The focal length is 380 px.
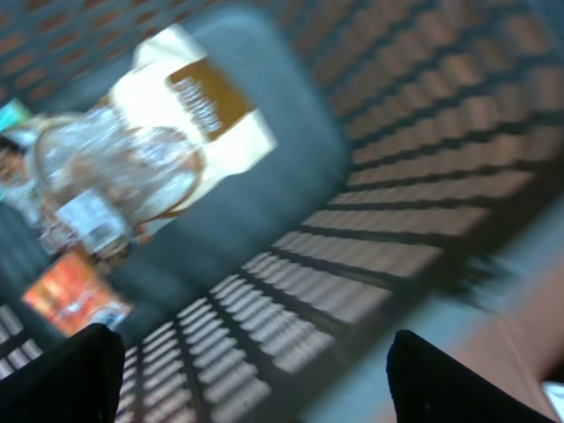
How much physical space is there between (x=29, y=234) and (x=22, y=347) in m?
0.095

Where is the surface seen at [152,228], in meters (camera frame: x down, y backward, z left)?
(0.016, -0.351, 0.123)

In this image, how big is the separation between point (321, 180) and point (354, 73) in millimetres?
115

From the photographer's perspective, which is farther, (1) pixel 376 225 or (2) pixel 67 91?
(2) pixel 67 91

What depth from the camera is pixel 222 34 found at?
1.269ft

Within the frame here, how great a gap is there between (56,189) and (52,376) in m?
0.290

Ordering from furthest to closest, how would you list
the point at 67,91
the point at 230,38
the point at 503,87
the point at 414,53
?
1. the point at 230,38
2. the point at 67,91
3. the point at 414,53
4. the point at 503,87

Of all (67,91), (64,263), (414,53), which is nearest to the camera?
(414,53)

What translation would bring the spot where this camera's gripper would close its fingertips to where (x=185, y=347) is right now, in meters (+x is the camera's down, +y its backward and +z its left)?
(0.065, -0.179, 0.063)

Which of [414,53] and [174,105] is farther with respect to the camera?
[174,105]

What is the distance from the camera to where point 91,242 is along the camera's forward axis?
12.83 inches

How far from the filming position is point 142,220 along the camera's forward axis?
1.125 ft

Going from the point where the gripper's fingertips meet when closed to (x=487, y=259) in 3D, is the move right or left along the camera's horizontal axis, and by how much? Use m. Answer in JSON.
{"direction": "right", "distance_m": 0.099}

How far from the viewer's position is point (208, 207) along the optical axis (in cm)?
37.3

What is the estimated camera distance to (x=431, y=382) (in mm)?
77

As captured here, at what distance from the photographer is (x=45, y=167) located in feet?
0.992

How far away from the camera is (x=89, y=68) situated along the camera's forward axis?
0.319 meters

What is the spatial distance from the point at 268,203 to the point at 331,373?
0.247 m

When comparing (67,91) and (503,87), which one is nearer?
(503,87)

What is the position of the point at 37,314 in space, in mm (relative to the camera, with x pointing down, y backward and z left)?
(91, -318, 216)

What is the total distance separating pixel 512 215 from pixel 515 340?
396 millimetres

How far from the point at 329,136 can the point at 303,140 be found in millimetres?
28

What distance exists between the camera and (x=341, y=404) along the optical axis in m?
0.146

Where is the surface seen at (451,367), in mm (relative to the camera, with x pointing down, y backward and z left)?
(30, -75, -32)

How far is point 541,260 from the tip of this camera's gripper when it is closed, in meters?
0.137

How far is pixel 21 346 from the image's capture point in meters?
0.294

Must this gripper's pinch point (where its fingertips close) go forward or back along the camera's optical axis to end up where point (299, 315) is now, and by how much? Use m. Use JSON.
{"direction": "forward", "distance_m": 0.129}
